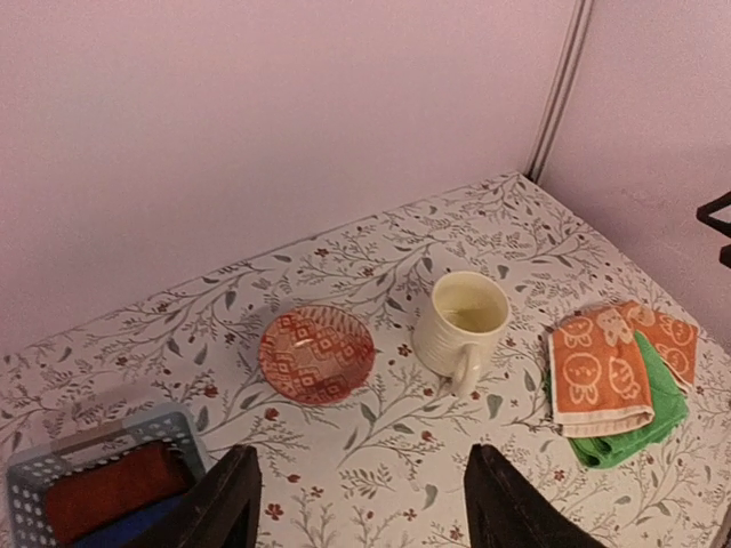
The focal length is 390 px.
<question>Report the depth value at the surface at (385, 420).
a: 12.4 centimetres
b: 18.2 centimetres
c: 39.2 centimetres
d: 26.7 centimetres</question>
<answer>c</answer>
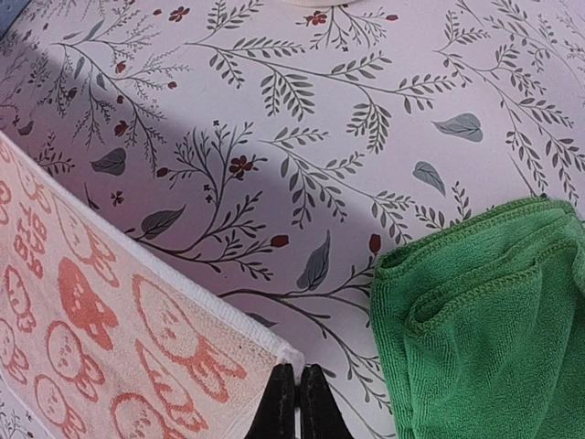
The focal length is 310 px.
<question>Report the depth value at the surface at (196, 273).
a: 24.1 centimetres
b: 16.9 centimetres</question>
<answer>b</answer>
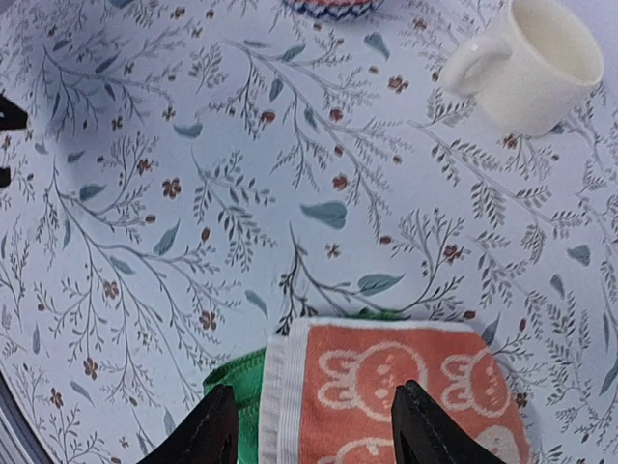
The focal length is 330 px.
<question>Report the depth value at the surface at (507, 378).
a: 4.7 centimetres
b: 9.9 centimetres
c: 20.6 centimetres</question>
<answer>c</answer>
